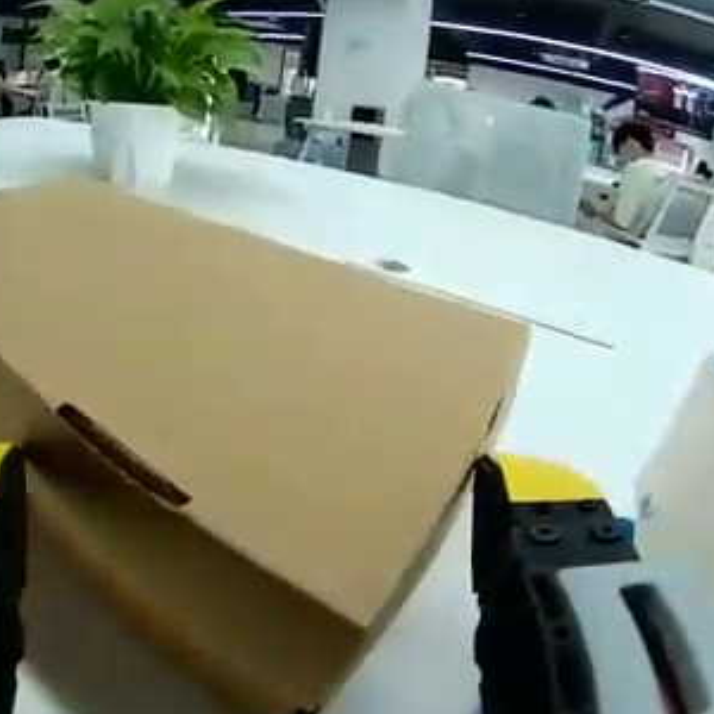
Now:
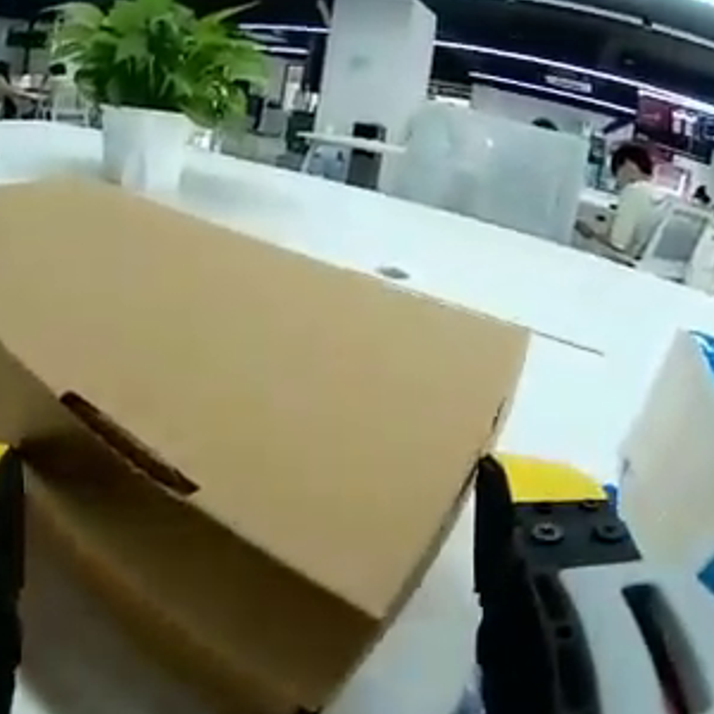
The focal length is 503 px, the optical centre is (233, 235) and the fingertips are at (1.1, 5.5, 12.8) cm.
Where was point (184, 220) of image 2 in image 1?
[177, 216]
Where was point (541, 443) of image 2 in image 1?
[545, 449]
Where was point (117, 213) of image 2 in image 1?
[111, 213]
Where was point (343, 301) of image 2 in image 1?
[339, 297]
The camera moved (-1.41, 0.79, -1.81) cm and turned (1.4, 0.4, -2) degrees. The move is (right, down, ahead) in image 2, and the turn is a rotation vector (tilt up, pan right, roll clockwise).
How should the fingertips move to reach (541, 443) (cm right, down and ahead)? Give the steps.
In image 1: (545, 449)
Lens distortion: too large to triangulate
Depth by eye ≈ 24.6 cm
Right of the camera ≈ 18.9 cm
Down from the camera ≈ 12.8 cm
From the fingertips = (right, down, depth) - fingertips = (18.9, 12.8, 24.6) - (1.1, 5.5, 12.8) = (17.8, 7.3, 11.8) cm
Between the fingers? no
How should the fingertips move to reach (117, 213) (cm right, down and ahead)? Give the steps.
In image 1: (111, 213)
Lens distortion: too large to triangulate
Depth by eye ≈ 24.6 cm
Right of the camera = (x - centre x) * depth / focal length = (117 - 233) * 24.6 / 503 = -5.7 cm
Down from the camera = (y - centre y) * depth / focal length = (213 - 235) * 24.6 / 503 = -1.1 cm
From the fingertips = (right, down, depth) - fingertips = (-5.7, -1.1, 24.6) - (1.1, 5.5, 12.8) = (-6.8, -6.6, 11.8) cm
Between the fingers? no
